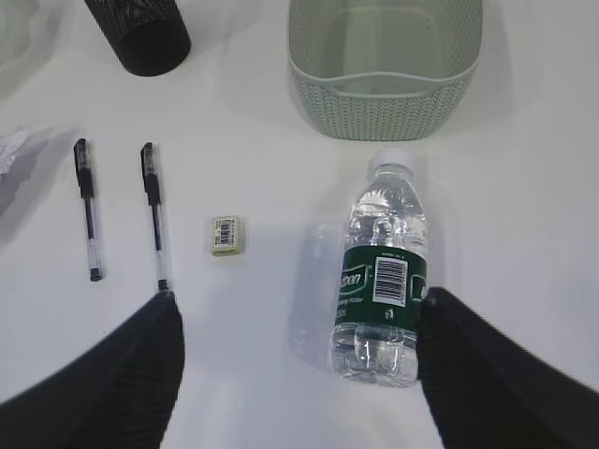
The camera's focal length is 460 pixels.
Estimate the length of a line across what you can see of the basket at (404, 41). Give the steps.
True size ≈ 13.3 cm
Opposite edges: (291, 70), (474, 70)
Size in pixels = 474 − 291 = 183 px
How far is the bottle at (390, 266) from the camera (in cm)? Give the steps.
True size ≈ 5.5 cm
Opposite edges: (344, 262), (425, 269)
Size in pixels = √((425 − 344)² + (269 − 262)²) = 81 px
Distance = focal length × true size / size in pixels = 460 × 5.5 / 81 = 31.2 cm
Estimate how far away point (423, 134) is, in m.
0.409
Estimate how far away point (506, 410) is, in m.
0.073
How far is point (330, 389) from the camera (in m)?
0.327
